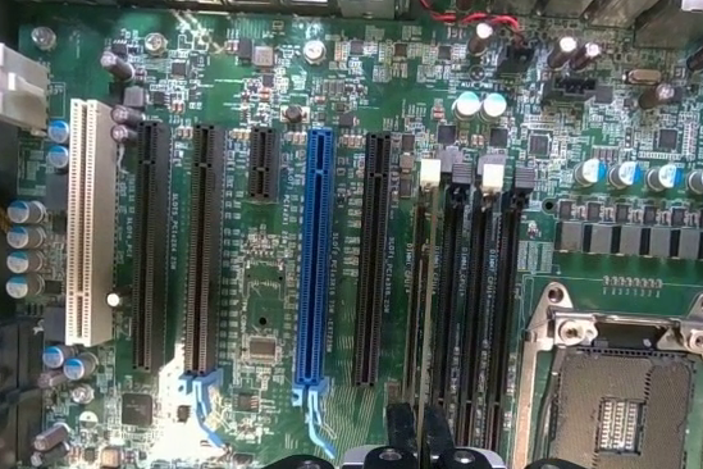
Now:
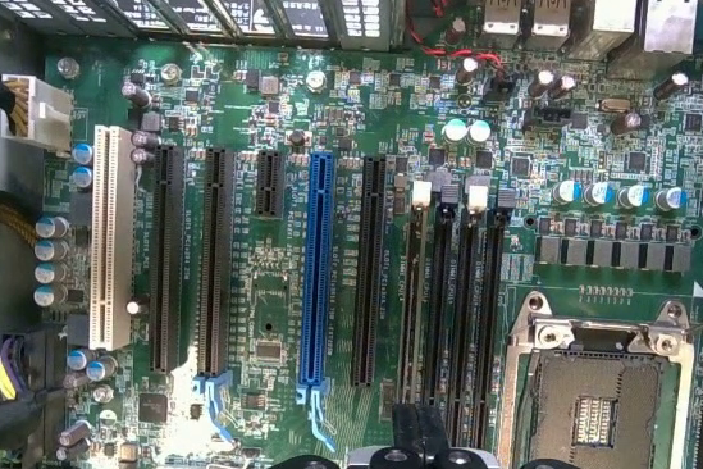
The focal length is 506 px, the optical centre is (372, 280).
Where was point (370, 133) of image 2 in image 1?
[374, 109]
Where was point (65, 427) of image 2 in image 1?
[42, 430]
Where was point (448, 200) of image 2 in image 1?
[460, 180]
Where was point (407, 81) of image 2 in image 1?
[414, 51]
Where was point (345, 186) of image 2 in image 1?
[345, 167]
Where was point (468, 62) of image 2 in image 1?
[481, 27]
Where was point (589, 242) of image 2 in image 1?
[615, 228]
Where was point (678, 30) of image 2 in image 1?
out of view
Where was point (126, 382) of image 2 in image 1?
[108, 381]
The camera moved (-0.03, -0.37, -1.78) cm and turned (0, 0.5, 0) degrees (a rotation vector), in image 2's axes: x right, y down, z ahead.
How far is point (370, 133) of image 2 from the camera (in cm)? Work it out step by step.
Match in image 1: (374, 109)
Lens distortion: small
Without the rotation = (374, 109) rotated by (0, -0.5, 0) degrees = (370, 109)
Parallax in y = 109 - 133 = -24 px
Pixels from centre = 109 - 280 = -171 px
Depth = (focal length × move down - pixels from centre × move ahead) / parallax = (506 × (-0.37) - (-171) × (-1.78)) / (-24) = (-187.22 - 304.38) / (-24) = -491.6 / (-24) = 20.5 cm
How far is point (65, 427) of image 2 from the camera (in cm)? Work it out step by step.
Match in image 1: (42, 430)
Lens distortion: small
Without the rotation = (42, 430) rotated by (0, -0.5, 0) degrees = (36, 431)
Parallax in x = 36 - 65 = -29 px
Pixels from centre = 36 - 372 = -336 px
Depth = (focal length × move right - pixels from centre × move ahead) / parallax = (506 × (-0.03) - (-336) × (-1.78)) / (-29) = (-15.18 - 598.08) / (-29) = -613.26 / (-29) = 21.1 cm
